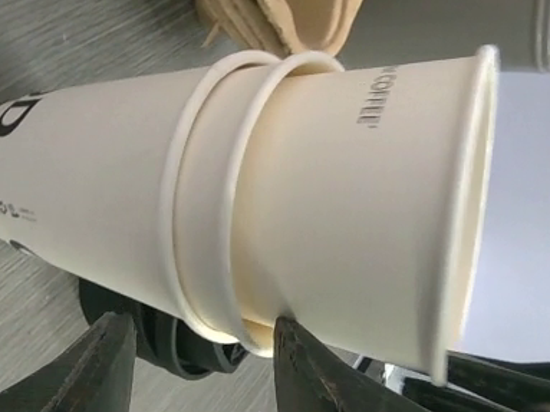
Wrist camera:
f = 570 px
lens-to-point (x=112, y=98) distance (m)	0.167
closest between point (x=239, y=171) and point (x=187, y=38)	point (x=239, y=171)
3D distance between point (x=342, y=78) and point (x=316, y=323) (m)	0.060
